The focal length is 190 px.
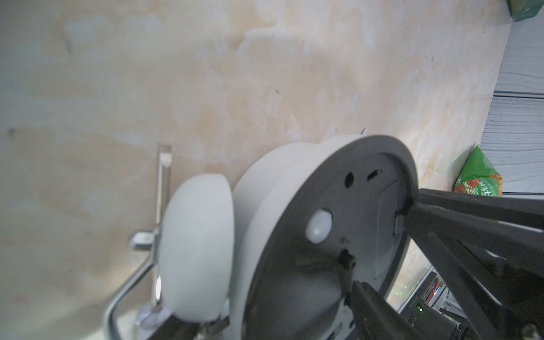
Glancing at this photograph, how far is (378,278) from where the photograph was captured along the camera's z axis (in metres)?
0.122

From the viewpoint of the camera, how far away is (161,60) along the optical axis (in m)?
0.068

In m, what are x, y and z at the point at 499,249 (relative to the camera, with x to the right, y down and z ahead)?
(0.096, 0.029, 0.082)

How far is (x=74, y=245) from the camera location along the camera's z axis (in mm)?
67

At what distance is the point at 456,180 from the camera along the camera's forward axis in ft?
1.134

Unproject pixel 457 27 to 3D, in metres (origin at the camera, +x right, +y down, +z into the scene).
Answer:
(0.184, -0.146, 0.195)

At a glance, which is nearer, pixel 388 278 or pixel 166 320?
pixel 166 320

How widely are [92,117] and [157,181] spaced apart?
2.7 centimetres

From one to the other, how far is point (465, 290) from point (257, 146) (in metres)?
0.129

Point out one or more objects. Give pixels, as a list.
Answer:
- white bell (197, 244)

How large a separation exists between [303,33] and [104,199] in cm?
11.2

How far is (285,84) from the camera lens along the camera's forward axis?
0.326ft

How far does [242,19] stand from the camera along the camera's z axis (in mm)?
80

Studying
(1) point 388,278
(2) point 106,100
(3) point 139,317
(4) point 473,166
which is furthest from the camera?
(4) point 473,166

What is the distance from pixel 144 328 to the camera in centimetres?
8.8

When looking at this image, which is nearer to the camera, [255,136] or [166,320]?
[166,320]

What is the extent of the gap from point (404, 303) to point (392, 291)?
0.307 ft

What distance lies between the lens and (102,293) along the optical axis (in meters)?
0.076
